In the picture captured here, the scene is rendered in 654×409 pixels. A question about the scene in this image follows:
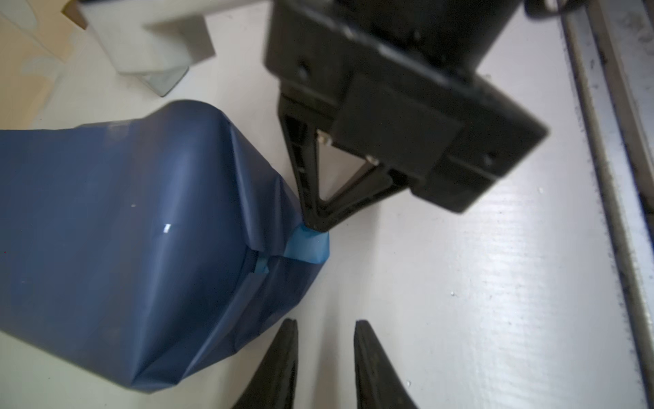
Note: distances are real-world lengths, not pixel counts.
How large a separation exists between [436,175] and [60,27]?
0.736 m

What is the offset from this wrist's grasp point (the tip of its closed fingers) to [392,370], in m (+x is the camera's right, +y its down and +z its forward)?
(0.020, -0.005, -0.028)

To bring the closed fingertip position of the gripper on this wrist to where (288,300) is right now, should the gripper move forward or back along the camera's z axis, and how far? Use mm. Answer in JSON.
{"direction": "forward", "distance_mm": 61}

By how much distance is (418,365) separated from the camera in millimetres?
131

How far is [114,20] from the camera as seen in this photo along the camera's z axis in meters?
0.079

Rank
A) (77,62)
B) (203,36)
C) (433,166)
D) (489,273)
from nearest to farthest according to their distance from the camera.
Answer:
(433,166), (203,36), (489,273), (77,62)

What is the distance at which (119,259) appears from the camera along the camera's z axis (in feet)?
0.351

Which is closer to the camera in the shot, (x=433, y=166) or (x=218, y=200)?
(x=433, y=166)

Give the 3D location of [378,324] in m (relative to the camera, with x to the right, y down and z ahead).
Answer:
(0.033, 0.071, 0.143)

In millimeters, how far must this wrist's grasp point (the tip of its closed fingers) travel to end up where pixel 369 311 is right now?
62

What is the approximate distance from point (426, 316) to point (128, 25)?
0.188 meters

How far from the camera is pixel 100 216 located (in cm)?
11.9

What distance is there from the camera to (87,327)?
10.5 centimetres

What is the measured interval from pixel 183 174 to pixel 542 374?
0.199 m

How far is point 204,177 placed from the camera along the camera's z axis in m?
0.108

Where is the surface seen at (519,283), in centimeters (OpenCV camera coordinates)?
(11.2, 4.3, 13.0)

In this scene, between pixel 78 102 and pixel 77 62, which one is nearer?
pixel 78 102

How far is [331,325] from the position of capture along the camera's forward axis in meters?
0.151

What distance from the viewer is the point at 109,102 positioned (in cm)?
33.5

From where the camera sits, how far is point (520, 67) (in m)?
0.172

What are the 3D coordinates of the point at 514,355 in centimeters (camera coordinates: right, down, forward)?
(10.1, 7.6, 12.0)

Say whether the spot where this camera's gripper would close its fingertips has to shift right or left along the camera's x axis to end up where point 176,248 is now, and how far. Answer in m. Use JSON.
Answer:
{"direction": "left", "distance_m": 0.067}

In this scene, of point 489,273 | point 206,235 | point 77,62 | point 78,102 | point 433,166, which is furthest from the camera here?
point 77,62

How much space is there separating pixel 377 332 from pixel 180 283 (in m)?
0.114

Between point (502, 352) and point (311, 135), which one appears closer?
point (311, 135)

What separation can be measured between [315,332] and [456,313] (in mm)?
88

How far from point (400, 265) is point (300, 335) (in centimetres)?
8.1
